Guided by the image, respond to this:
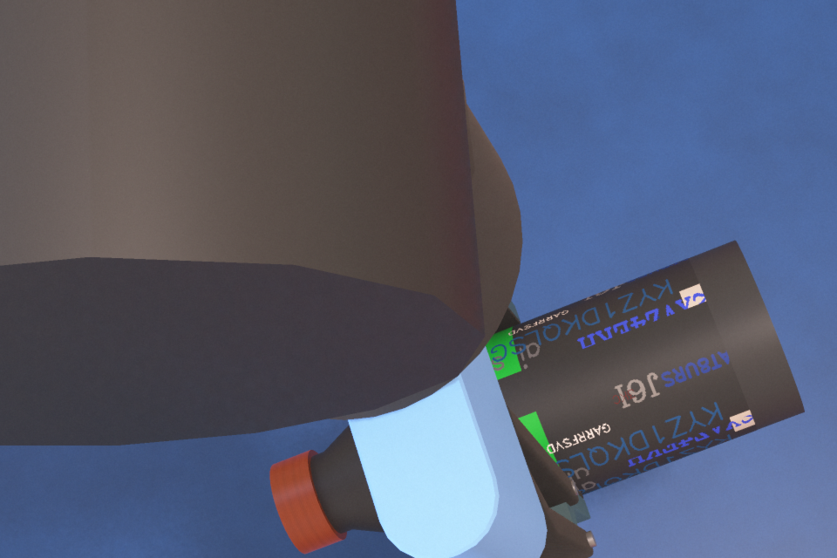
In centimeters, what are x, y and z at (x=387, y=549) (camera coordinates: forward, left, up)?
(70.6, 1.3, -11.4)

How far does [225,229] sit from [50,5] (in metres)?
0.031

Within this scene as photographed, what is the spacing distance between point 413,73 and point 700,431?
30.9cm

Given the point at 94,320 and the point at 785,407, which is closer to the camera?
the point at 94,320

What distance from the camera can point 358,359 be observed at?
22.4cm

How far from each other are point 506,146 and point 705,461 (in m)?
0.165

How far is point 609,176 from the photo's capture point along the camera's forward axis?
0.744 metres

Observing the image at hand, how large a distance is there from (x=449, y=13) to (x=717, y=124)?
0.538 m

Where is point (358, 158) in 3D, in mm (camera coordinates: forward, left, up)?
(193, 7, 14)

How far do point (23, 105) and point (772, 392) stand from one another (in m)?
0.345

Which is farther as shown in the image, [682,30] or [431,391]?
[682,30]

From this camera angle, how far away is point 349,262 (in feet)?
0.614

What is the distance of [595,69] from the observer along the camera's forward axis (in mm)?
759

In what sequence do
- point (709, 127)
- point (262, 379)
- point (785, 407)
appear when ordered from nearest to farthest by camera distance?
point (262, 379)
point (785, 407)
point (709, 127)

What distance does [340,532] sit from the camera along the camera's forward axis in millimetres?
524

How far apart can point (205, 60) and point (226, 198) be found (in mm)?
16

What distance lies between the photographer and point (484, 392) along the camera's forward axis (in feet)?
1.187

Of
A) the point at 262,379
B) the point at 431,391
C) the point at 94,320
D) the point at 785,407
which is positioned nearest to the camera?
the point at 94,320

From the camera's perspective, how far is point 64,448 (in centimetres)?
72.9

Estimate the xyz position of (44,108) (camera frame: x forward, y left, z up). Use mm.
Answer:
(178, 40, 18)

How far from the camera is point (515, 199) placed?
0.340 meters

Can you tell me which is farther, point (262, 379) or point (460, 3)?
point (460, 3)

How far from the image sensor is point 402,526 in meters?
0.333
